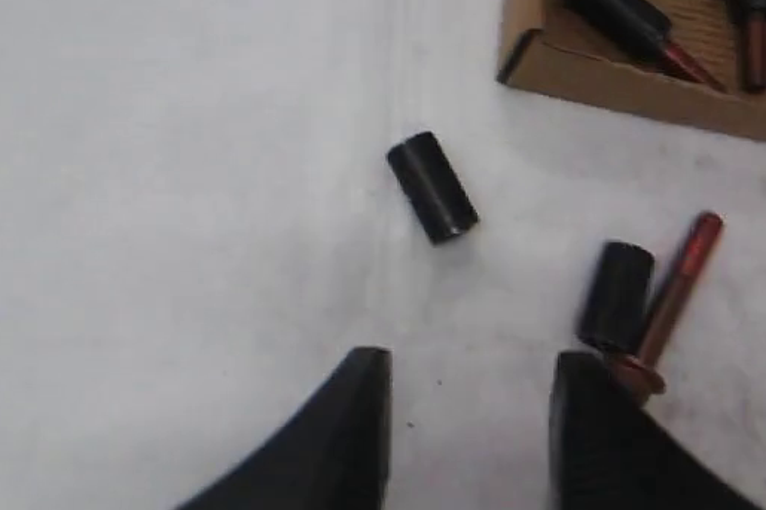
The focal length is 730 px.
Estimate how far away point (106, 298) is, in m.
0.218
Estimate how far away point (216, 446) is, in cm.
21.4
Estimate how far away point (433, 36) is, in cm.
26.7
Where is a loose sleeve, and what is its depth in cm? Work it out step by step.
Location: (432, 188)
Edge pixels: (406, 140), (458, 235)
Size in the image = sqrt((458 - 406)**2 + (235 - 140)**2) = 108 px
Physical size ~ 3.6 cm
Depth = focal length * physical size / size in the image = 730 * 3.6 / 108 = 24.3 cm
